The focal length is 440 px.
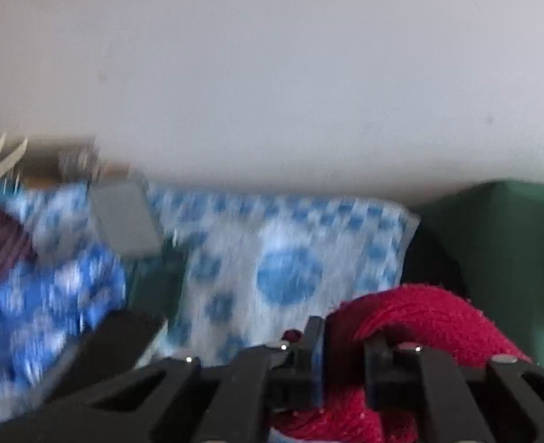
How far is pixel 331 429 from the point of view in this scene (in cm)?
12.4

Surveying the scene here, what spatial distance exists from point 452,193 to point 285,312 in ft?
0.90

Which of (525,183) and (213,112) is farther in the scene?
(213,112)

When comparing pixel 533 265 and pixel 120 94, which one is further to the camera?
pixel 120 94

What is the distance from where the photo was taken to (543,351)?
29.1cm

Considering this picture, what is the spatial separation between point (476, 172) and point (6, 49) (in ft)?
2.36

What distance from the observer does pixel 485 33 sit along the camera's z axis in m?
0.38

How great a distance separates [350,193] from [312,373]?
47.6 centimetres

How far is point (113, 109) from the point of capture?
1.919ft

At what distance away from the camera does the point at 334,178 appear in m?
0.55

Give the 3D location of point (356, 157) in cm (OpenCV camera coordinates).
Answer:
(10.3, -7.9, 52.3)

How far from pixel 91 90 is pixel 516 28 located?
0.55m

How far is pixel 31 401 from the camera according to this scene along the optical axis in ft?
1.12

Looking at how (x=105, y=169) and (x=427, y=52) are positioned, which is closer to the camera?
(x=427, y=52)

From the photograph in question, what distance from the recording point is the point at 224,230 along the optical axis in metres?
0.47

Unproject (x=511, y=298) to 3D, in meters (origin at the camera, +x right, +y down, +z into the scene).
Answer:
(0.216, 0.071, 0.348)

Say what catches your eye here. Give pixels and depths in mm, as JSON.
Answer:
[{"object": "blue floral cloth", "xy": [46, 300], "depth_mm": 414}, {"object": "plain white wall", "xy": [331, 9], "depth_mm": 414}]

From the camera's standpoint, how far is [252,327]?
377 mm
